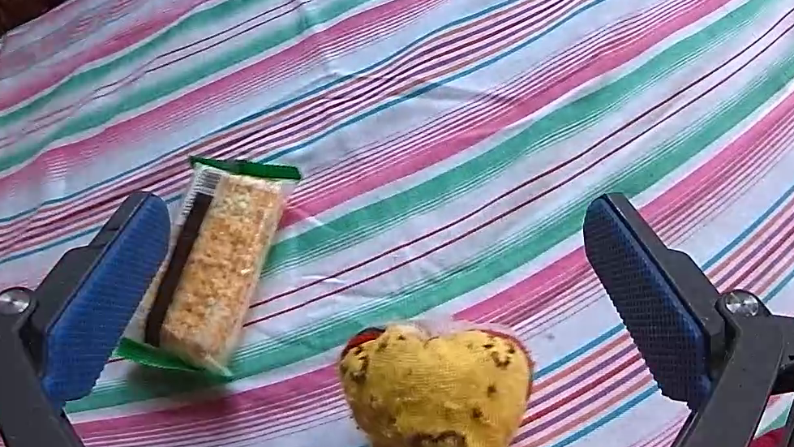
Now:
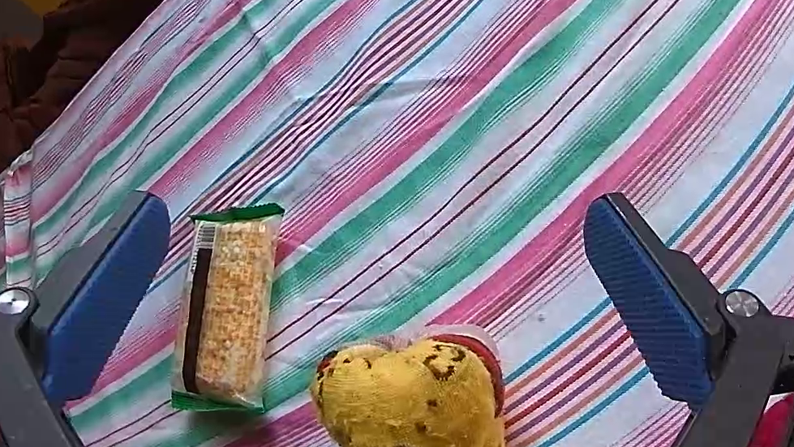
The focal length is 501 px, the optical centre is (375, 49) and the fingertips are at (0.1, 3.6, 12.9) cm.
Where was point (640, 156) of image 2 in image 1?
[662, 209]
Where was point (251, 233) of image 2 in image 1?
[263, 191]
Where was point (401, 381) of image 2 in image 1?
[463, 364]
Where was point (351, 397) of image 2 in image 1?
[408, 375]
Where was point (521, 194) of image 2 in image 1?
[550, 218]
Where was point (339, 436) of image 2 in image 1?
[375, 416]
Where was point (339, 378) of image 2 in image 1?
[394, 354]
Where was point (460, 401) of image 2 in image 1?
[512, 392]
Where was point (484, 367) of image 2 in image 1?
[526, 365]
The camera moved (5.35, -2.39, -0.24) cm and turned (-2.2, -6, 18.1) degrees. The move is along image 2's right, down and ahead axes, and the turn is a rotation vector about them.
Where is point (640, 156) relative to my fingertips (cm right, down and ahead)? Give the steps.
Match in image 1: (662, 209)
Lens distortion: too large to triangulate
Estimated depth ≈ 17.3 cm
Right of the camera ≈ 10.4 cm
Down from the camera ≈ 4.2 cm
Offset = (right, down, depth) − fingertips = (10.4, 4.2, 17.3) − (0.1, 3.6, 12.9) = (10.3, 0.6, 4.4) cm
Between the fingers? no
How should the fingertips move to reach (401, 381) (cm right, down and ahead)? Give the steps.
Match in image 1: (463, 364)
Lens distortion: too large to triangulate
Estimated depth ≈ 11.6 cm
Right of the camera ≈ 0.7 cm
Down from the camera ≈ 9.2 cm
Offset = (right, down, depth) − fingertips = (0.7, 9.2, 11.6) − (0.1, 3.6, 12.9) = (0.6, 5.6, -1.3) cm
Between the fingers? no
